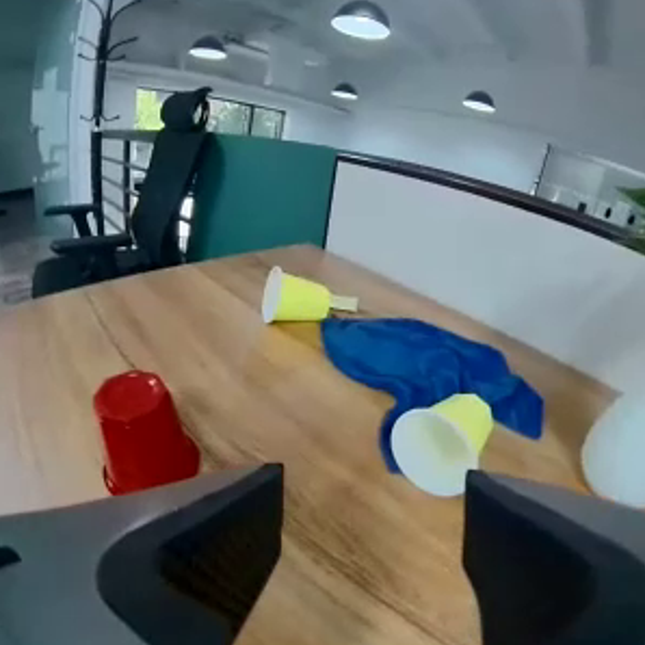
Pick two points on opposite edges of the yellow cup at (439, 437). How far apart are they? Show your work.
Real span ~ 6.7 cm
Endpoints: (400, 418), (480, 458)
Span in the image = sqrt((480 - 400)**2 + (458 - 418)**2) = 89 px
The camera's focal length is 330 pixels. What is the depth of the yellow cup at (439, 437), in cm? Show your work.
Distance from the camera = focal length * real span / span in the image = 330 * 6.7 / 89 = 24.8 cm
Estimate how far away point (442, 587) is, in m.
0.18
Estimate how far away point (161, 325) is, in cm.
35.9
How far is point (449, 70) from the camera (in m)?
4.70
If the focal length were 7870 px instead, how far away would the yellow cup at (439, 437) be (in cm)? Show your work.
Distance from the camera = focal length * real span / span in the image = 7870 * 6.7 / 89 = 592.5 cm
